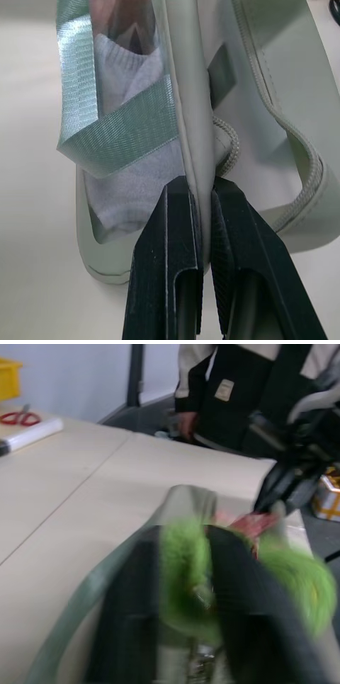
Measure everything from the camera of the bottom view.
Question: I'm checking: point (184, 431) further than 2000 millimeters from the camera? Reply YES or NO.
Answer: NO

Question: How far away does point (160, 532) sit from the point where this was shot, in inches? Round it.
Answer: 4 inches

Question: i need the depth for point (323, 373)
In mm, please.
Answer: 725 millimeters

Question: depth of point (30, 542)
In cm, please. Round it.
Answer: 35 centimeters

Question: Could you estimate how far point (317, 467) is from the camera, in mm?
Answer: 239 millimeters

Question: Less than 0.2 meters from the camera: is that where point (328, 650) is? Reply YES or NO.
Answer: NO

